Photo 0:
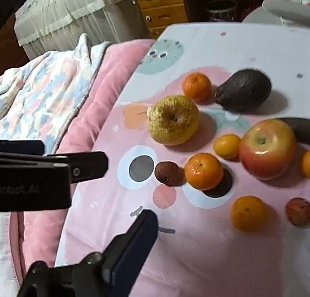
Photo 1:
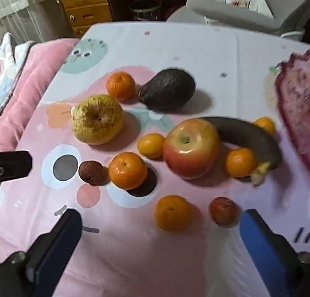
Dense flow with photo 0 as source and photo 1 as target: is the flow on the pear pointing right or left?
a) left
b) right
a
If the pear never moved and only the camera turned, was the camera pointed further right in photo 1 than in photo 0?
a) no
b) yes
b
